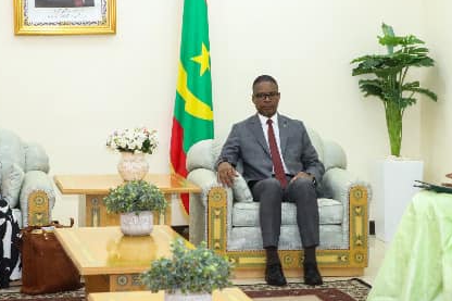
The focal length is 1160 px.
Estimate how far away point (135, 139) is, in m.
7.305
